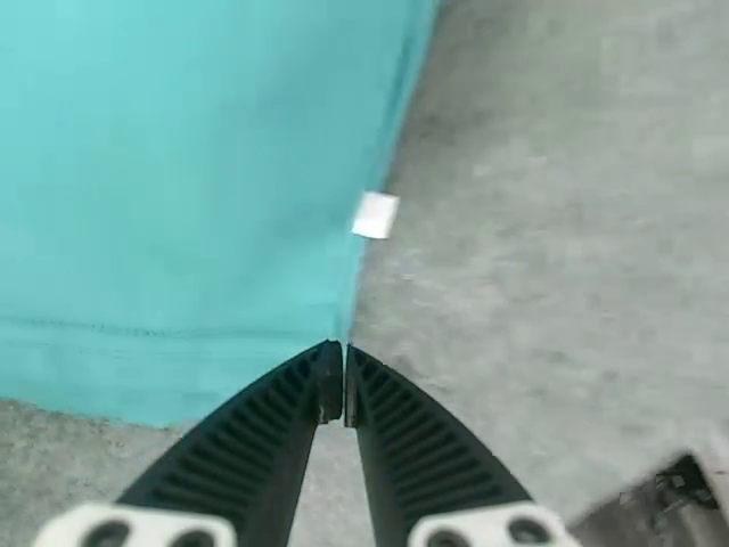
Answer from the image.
How far is the spot at <58, 449> from me, looking through this camera in inches?
7.1 inches
Work out which of the spot at <450, 386> and the spot at <369, 144> is closer to the camera.
the spot at <369, 144>
Which one is farther, camera-wise: the spot at <272, 454> or the spot at <175, 215>?
the spot at <175, 215>
In this image, is the spot at <447, 512> over 1 inch away from the camera? Return a boolean.
true
Distance of the spot at <493, 500> from the lens in inches?
3.3 inches
How far is the spot at <493, 500> to the spot at <175, 215> in inches?
4.8 inches
Estimate how far the spot at <272, 454> lies from the spot at <369, 144> in the physical scene. I need it in inches.
4.0 inches
